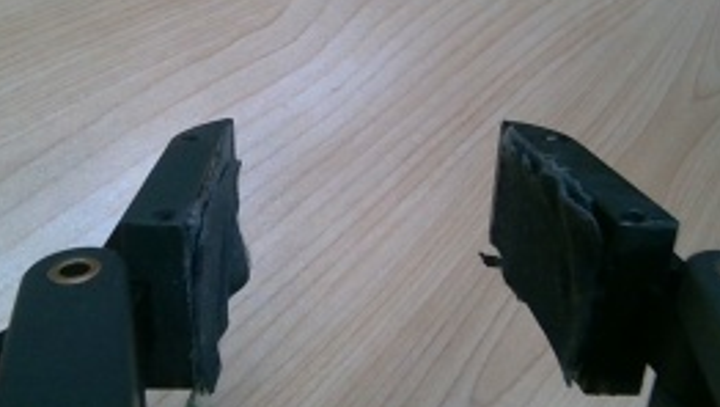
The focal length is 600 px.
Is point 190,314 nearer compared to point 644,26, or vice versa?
point 190,314

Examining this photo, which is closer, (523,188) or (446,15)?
(523,188)

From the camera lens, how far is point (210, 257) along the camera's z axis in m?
0.09

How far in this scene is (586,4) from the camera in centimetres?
27.1

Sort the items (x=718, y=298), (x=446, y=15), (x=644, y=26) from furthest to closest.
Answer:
(x=644, y=26) > (x=446, y=15) > (x=718, y=298)

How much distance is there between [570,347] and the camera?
85mm

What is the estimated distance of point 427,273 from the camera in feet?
0.59

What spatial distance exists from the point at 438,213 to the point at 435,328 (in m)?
0.04

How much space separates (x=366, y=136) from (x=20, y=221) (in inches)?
4.05

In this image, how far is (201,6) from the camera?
0.613 feet

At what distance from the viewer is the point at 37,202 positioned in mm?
142

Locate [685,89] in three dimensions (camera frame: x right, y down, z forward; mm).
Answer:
(142, -51, 271)

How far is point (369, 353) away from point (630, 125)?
152 mm

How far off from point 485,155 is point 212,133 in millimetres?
128

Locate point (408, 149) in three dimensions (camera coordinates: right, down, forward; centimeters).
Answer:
(1.5, -1.8, 19.6)

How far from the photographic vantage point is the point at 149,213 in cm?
7.4

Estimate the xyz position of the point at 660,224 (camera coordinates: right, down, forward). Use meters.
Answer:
(0.035, 0.002, 0.074)

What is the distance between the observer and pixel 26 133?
0.15 meters

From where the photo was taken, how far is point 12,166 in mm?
143

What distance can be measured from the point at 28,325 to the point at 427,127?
158 millimetres

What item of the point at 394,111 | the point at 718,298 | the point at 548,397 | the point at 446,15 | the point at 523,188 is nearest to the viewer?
the point at 718,298

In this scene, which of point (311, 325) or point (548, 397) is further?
point (548, 397)

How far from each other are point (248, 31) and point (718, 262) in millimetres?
154
